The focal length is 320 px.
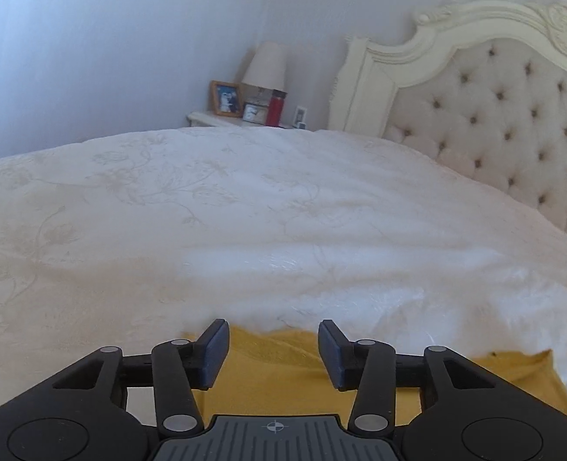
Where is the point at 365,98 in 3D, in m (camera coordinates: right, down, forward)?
(0.370, -0.597, 1.337)

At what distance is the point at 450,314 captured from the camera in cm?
34.9

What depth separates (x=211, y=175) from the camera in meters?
0.489

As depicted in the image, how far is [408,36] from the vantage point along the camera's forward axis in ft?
3.892

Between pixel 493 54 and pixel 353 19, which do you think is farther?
pixel 353 19

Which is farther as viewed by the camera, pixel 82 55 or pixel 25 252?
pixel 82 55

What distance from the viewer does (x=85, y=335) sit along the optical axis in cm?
20.2

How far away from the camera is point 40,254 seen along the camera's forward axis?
24.8 centimetres

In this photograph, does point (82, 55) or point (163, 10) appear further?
point (163, 10)

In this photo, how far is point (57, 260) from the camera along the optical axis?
0.251m

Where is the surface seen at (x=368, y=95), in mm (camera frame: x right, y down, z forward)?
(382, -609, 1326)

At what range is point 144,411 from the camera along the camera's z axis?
166mm

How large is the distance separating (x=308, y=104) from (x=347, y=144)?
27.89 inches

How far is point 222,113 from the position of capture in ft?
4.919

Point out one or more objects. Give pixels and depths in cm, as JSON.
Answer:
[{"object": "white floral bedspread", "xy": [147, 223], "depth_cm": 34.5}]

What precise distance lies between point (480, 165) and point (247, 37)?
1313 mm

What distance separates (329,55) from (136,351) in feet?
5.155

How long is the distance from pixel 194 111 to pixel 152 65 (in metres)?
0.355
